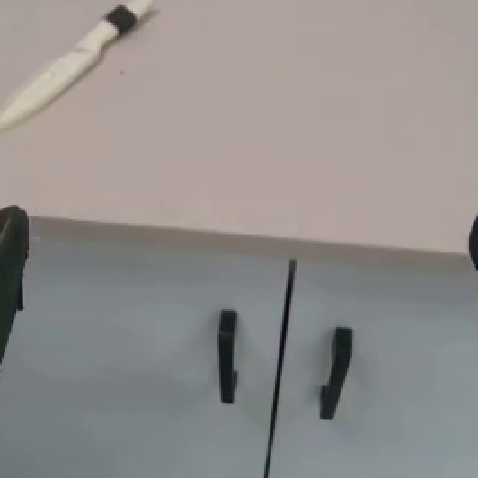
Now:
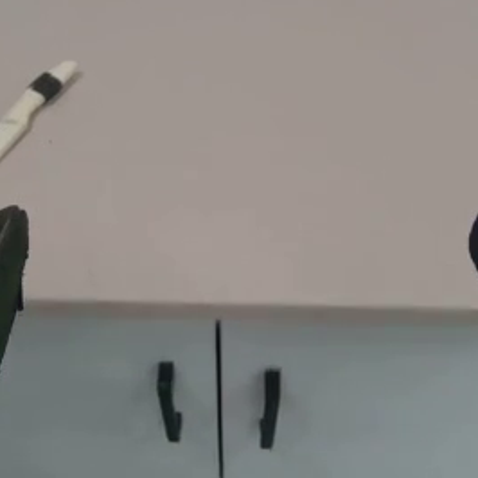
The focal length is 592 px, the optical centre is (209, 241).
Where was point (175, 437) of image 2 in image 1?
[228, 398]
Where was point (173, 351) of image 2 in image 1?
[238, 297]
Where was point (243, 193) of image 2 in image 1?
[326, 131]
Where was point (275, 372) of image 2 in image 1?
[347, 332]
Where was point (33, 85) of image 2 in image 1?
[107, 17]
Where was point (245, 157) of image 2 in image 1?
[329, 96]
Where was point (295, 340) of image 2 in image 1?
[374, 292]
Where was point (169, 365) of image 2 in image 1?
[232, 315]
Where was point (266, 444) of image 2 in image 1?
[326, 415]
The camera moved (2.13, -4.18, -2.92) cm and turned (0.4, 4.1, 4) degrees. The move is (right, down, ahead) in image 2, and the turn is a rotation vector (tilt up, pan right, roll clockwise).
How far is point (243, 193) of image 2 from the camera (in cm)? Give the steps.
Match in image 1: (326, 131)
Lens distortion: small
Without the rotation = (326, 131) rotated by (-0.4, -4.1, -4) degrees = (275, 130)
Shift in y = 130 - 193 = -63 px
Pixels from centre = 130 - 241 = -111 px
Depth = (focal length × move down - pixels from centre × move ahead) / shift = (592 × (-4.18) - (-111) × (-2.92)) / (-63) = (-2474.56 - 324.12) / (-63) = -2798.68 / (-63) = 44.4 cm
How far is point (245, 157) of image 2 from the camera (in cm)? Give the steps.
Match in image 1: (329, 96)
Lens distortion: small
Without the rotation = (329, 96) rotated by (-0.4, -4.1, -4) degrees = (275, 96)
Shift in y = 96 - 157 = -61 px
Pixels from centre = 96 - 241 = -145 px
Depth = (focal length × move down - pixels from centre × move ahead) / shift = (592 × (-4.18) - (-145) × (-2.92)) / (-61) = (-2474.56 - 423.4) / (-61) = -2897.96 / (-61) = 47.5 cm
